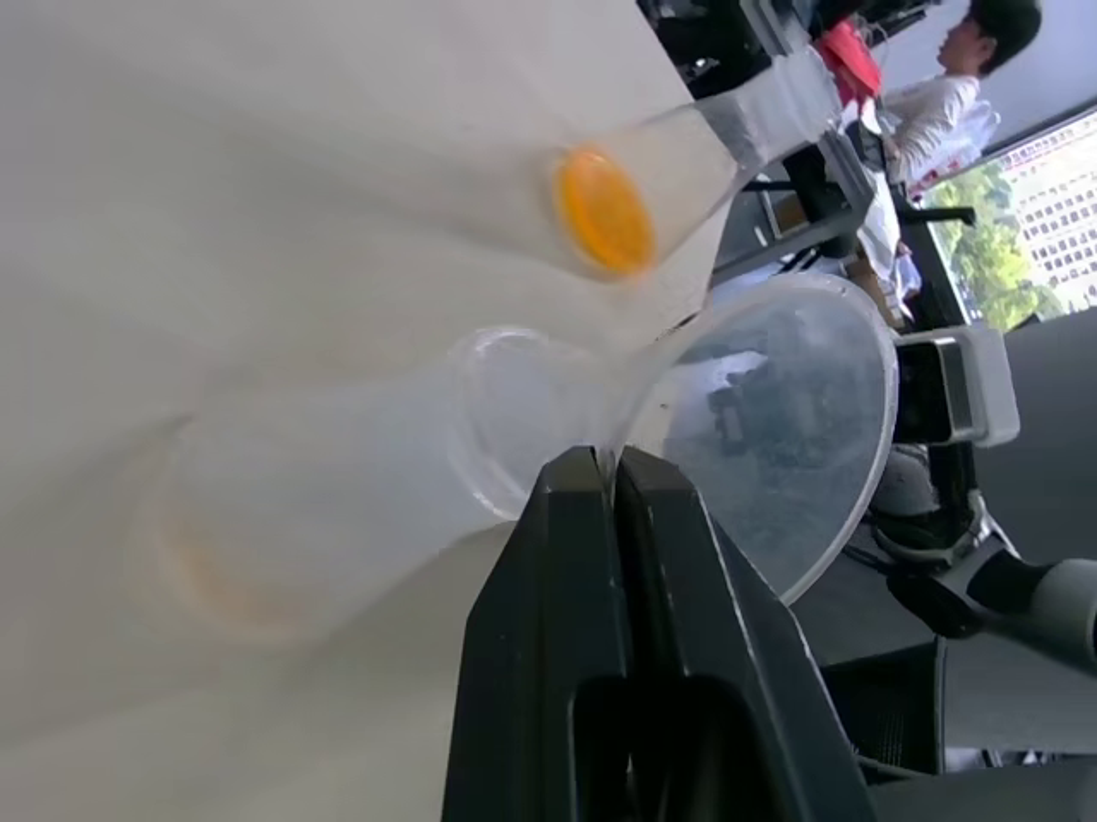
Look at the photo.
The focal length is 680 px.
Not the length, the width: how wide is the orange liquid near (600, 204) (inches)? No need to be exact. About 2 in.
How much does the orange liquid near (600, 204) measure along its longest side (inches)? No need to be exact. About 3 in.
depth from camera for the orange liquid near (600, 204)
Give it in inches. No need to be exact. About 15 in.
